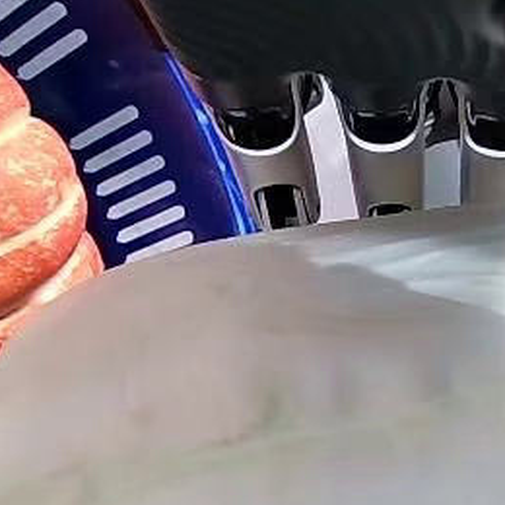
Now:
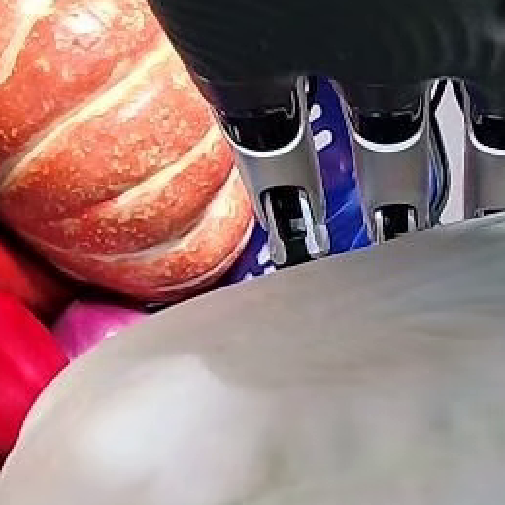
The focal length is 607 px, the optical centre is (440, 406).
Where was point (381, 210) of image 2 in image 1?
on the gripper
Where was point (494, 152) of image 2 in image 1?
on the gripper
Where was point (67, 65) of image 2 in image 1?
out of view
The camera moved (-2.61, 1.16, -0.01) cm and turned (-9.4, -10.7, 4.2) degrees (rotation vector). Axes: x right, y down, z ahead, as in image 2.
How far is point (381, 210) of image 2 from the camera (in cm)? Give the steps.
Same point in image 1: it moves with the camera, so can't triangulate
Depth ≈ 13.9 cm
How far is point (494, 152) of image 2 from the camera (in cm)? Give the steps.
Same point in image 1: it moves with the camera, so can't triangulate
Depth ≈ 11.9 cm
